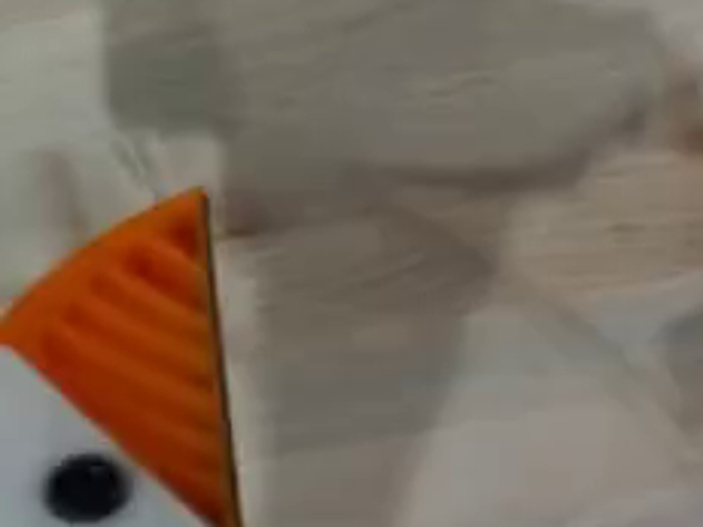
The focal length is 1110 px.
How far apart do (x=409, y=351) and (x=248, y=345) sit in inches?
2.43

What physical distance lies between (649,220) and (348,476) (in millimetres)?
151

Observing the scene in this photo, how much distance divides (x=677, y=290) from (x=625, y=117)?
72mm

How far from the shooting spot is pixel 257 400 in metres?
0.427

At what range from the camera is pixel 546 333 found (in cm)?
43.3

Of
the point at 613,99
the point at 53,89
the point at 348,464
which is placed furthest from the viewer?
the point at 348,464

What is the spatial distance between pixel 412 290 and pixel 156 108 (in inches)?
4.62

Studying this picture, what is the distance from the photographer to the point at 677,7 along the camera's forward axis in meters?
0.397

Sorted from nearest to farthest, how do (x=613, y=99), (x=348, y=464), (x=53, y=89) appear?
(x=53, y=89) < (x=613, y=99) < (x=348, y=464)

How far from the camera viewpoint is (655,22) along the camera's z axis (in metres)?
0.398

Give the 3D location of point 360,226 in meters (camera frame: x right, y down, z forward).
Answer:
(0.003, -0.014, 0.409)

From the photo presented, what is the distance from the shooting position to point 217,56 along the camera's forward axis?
381 millimetres

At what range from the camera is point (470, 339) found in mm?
430

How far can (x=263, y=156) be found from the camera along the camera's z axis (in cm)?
39.5

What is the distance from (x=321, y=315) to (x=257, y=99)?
8.6cm

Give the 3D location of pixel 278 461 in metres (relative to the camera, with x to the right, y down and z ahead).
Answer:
(-0.029, 0.077, 0.436)

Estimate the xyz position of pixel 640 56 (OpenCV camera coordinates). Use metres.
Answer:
(0.101, -0.073, 0.401)

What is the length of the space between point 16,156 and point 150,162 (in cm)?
4.8

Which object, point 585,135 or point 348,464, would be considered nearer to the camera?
point 585,135

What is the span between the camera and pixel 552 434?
0.447m

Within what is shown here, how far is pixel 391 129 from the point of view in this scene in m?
0.398

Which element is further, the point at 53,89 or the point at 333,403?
the point at 333,403
